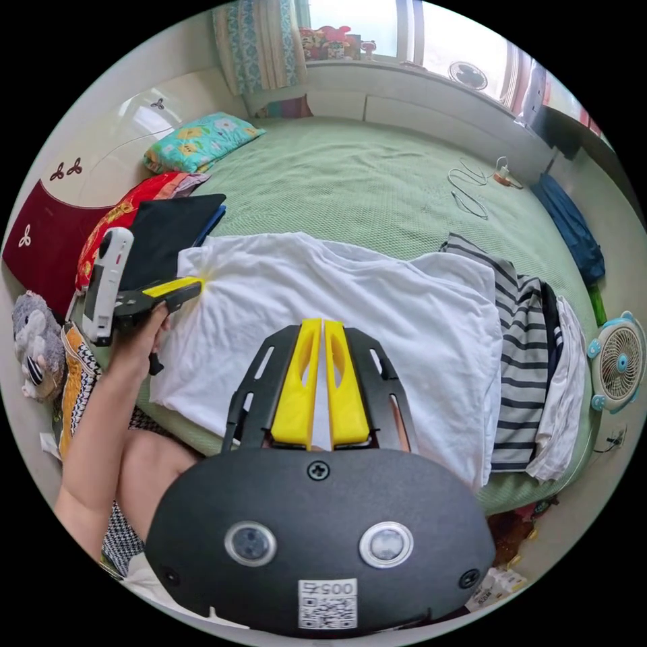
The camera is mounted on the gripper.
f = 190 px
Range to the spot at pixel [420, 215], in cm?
~33.2 cm

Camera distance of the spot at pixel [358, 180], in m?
~0.382 m

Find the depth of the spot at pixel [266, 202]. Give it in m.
~0.356 m

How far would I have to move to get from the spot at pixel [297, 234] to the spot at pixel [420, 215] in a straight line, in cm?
~26.9 cm

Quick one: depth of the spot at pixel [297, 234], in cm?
~28.2 cm

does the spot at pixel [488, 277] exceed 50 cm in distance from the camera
no

